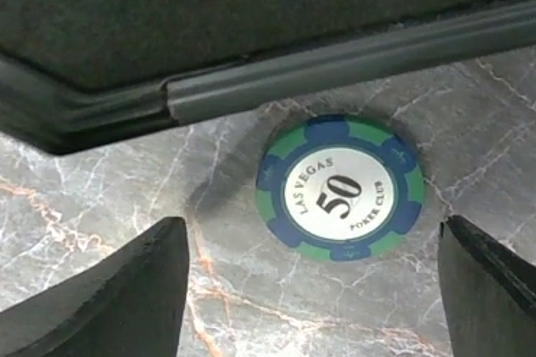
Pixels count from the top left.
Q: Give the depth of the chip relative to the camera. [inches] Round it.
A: It's 6in away.
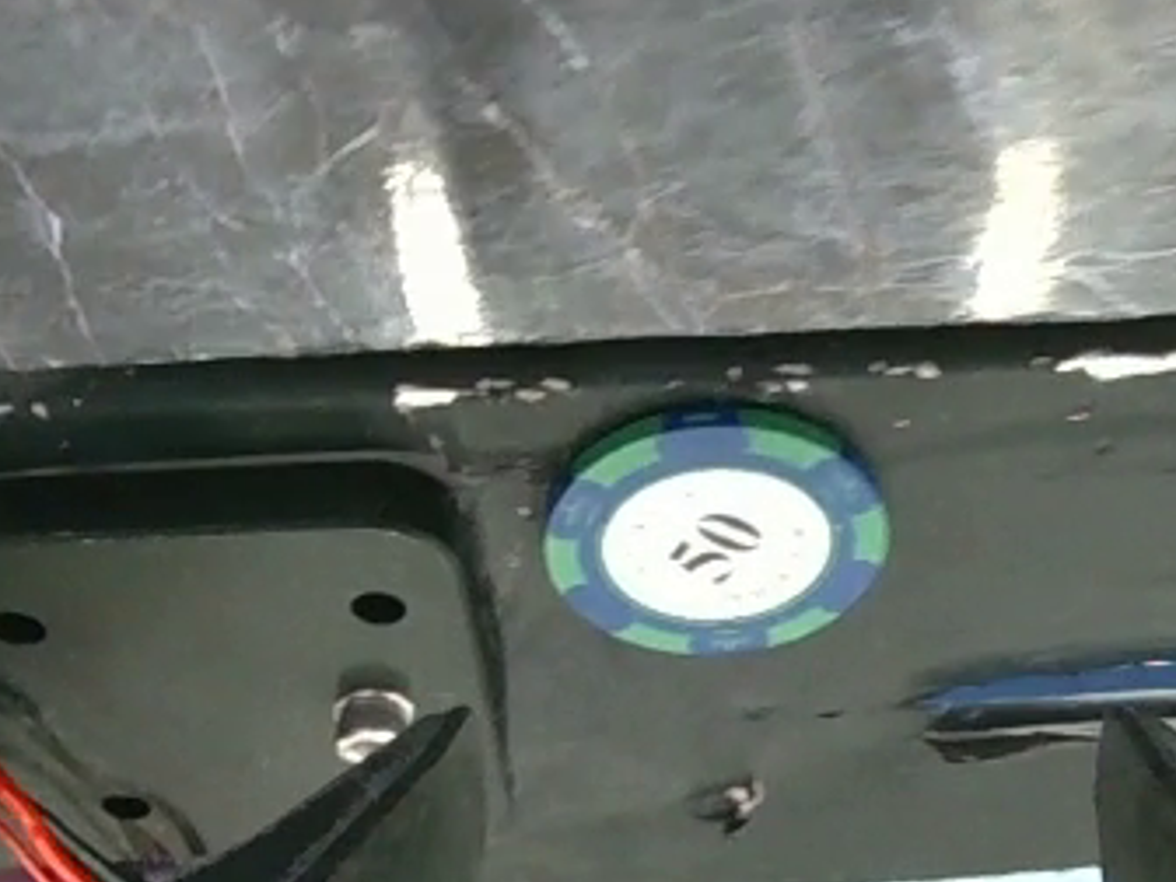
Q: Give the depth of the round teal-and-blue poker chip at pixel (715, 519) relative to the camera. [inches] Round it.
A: It's 7in away.
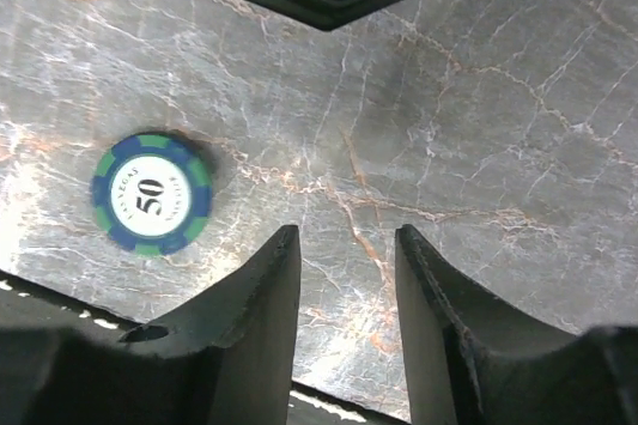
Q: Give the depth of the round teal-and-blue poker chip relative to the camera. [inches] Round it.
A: It's 7in away.
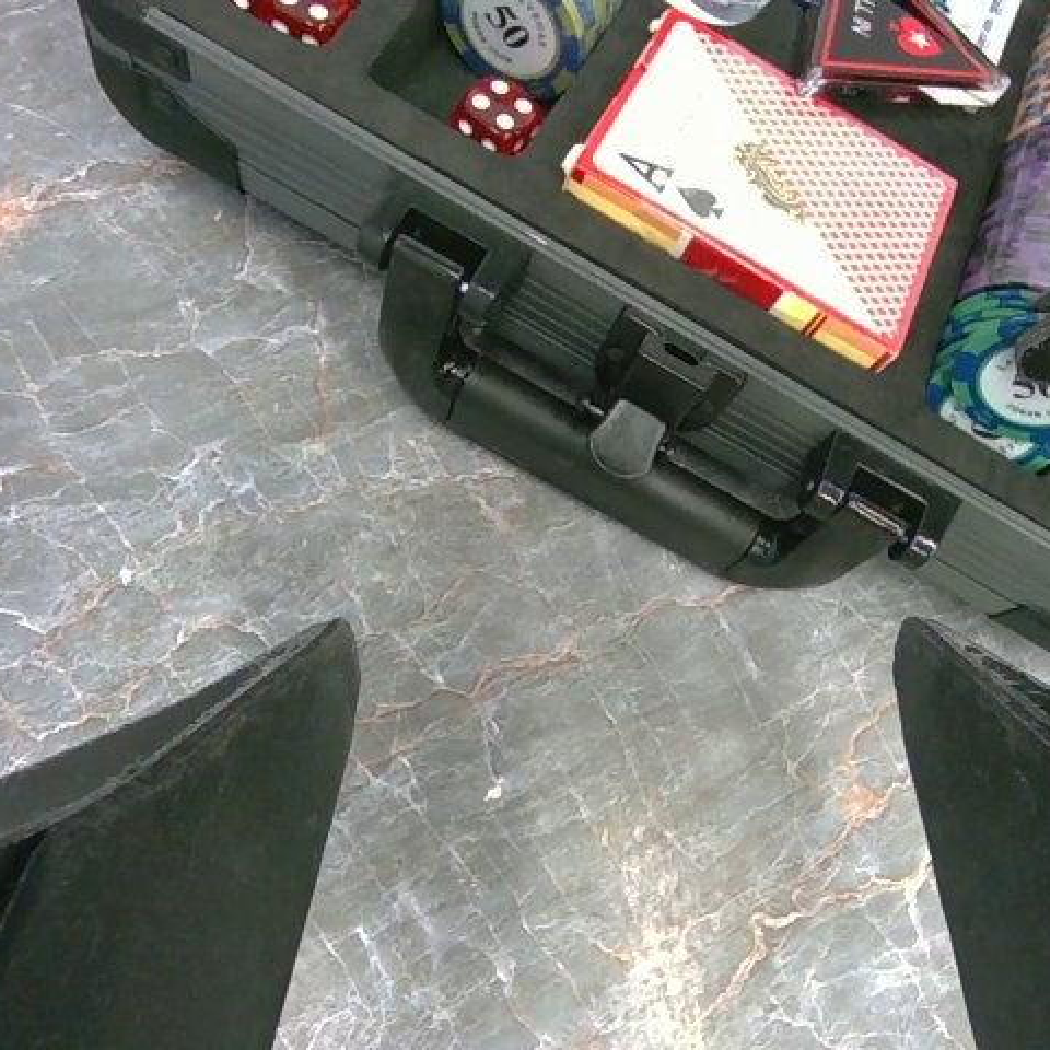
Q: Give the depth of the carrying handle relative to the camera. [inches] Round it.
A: It's 9in away.
